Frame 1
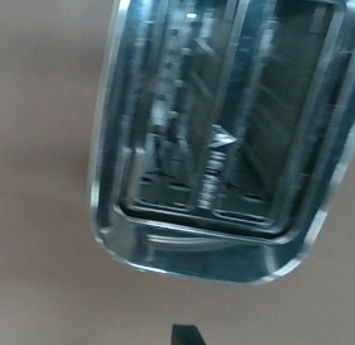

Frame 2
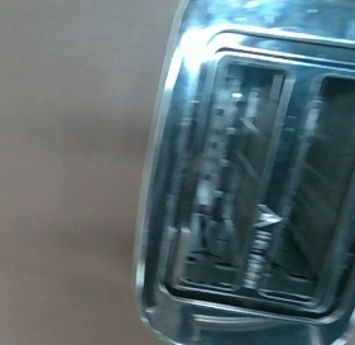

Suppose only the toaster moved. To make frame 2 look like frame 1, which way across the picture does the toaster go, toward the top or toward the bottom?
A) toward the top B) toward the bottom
A

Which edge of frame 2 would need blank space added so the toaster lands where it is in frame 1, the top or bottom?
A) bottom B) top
A

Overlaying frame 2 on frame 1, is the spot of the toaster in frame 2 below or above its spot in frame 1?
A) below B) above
A

